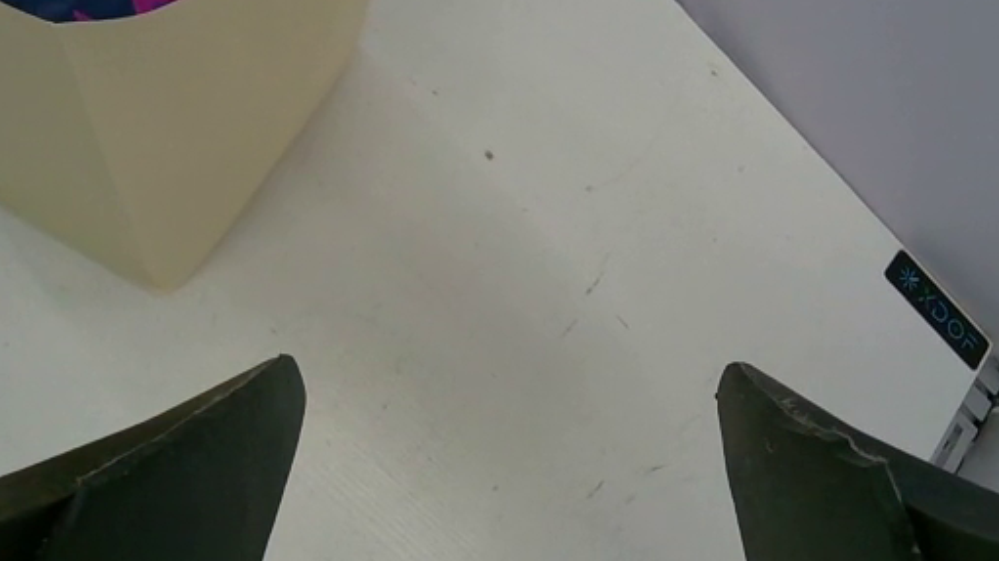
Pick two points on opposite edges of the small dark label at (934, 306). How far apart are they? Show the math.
True span ≈ 11.0 cm
Opposite edges: (893, 262), (982, 357)
Apparent span = √((982 − 893)² + (357 − 262)²) = 130 px
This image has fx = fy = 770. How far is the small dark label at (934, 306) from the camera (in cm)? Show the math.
Depth = focal length × true span ÷ apparent span = 770 × 11.0 ÷ 130 = 65.2 cm
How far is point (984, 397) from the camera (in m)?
0.625
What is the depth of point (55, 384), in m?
0.398
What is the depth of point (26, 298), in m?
0.404
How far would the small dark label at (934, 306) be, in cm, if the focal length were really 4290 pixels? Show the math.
Depth = focal length × true span ÷ apparent span = 4290 × 11.0 ÷ 130 = 363.0 cm
